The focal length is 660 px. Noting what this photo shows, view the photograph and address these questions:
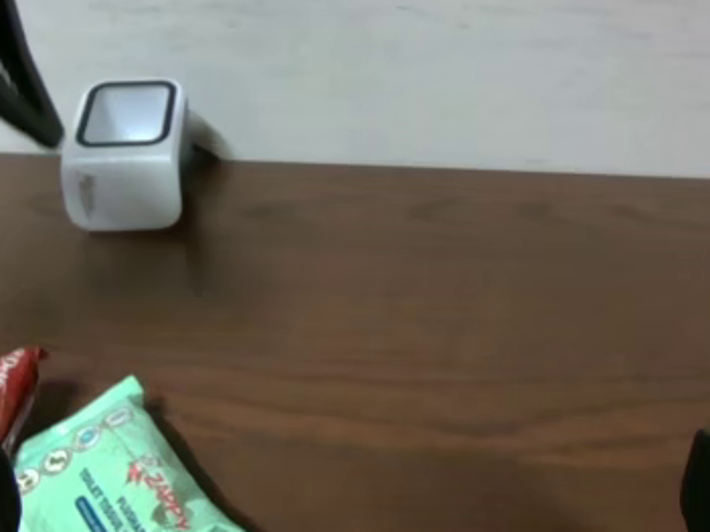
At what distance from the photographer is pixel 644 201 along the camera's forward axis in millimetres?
556

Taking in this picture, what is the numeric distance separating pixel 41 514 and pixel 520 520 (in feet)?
0.659

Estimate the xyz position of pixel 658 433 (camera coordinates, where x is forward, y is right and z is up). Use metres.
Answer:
(0.330, 0.151, -0.084)

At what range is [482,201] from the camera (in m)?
0.558

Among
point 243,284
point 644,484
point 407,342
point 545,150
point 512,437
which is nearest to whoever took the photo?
point 644,484

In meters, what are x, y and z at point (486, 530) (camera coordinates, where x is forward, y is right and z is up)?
(0.283, 0.056, -0.114)

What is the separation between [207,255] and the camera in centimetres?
47.9

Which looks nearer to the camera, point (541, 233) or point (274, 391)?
point (274, 391)

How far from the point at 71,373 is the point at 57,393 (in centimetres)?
1.6

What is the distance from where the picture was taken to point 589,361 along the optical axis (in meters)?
0.378

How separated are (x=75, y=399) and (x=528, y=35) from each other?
0.445 m

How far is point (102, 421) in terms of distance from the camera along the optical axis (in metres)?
0.298

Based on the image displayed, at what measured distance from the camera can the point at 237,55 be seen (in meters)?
0.583

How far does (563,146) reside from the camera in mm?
594

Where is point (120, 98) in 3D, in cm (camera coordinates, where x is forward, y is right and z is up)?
(53.3, -19.3, 13.8)

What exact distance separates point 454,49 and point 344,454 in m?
0.379

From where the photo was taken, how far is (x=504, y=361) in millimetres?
379

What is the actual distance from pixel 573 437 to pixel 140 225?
34.7 centimetres

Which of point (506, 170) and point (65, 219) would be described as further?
point (506, 170)

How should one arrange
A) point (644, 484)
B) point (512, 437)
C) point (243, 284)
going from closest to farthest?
1. point (644, 484)
2. point (512, 437)
3. point (243, 284)

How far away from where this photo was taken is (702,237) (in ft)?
1.644

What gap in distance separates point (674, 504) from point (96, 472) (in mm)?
253

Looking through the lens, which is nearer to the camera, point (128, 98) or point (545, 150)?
point (128, 98)
